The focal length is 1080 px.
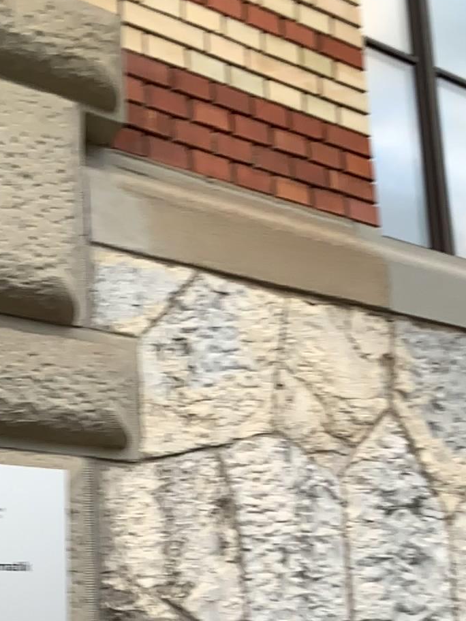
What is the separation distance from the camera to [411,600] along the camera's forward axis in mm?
2590

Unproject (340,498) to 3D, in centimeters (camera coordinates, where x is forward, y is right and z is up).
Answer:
(256, 26, -45)

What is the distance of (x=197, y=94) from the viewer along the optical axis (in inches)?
113

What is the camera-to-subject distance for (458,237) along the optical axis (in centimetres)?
398

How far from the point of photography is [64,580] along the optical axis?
1.97m

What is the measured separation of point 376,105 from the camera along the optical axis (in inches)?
135

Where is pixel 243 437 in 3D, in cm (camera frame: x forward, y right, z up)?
(244, 2, -29)

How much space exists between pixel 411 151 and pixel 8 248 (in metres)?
1.89

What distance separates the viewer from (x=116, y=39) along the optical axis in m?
2.55

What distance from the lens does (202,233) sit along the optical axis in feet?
8.38

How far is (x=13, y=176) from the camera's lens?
221 centimetres

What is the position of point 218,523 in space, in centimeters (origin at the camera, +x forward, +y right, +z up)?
(233, -3, -46)

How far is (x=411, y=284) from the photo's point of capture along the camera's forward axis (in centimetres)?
293
